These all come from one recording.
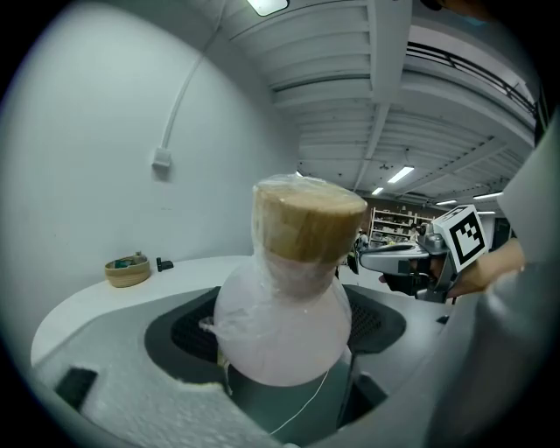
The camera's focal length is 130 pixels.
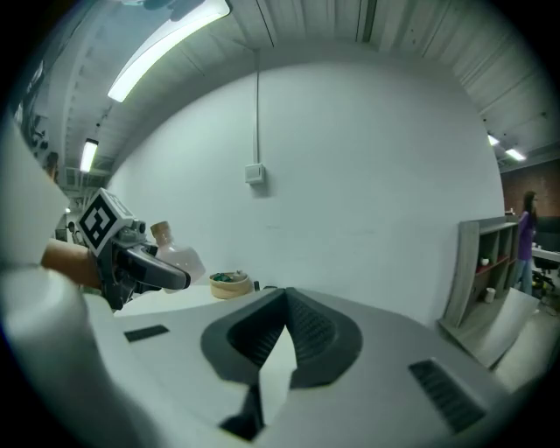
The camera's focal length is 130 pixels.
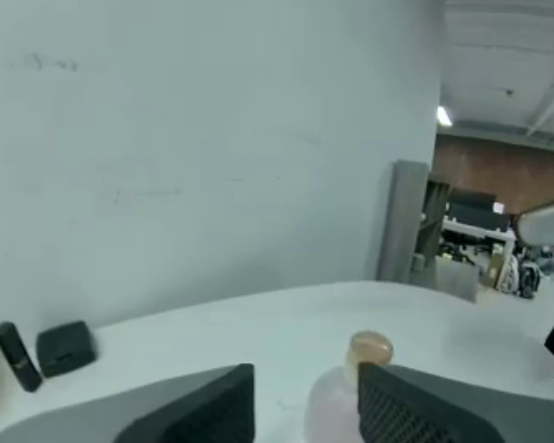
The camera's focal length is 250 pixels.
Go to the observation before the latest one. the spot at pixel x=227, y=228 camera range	70 cm
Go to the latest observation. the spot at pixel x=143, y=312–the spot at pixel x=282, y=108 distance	43 cm
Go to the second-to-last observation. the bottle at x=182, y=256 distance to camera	16 cm
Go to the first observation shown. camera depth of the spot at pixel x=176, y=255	68 cm
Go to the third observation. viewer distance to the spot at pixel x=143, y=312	34 cm
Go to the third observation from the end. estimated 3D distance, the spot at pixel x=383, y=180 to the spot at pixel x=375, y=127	305 cm
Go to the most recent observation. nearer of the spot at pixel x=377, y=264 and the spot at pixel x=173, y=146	the spot at pixel x=173, y=146
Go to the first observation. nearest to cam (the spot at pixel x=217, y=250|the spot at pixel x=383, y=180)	the spot at pixel x=217, y=250
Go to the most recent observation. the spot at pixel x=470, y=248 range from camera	287 cm
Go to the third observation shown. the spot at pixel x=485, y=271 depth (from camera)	205 cm
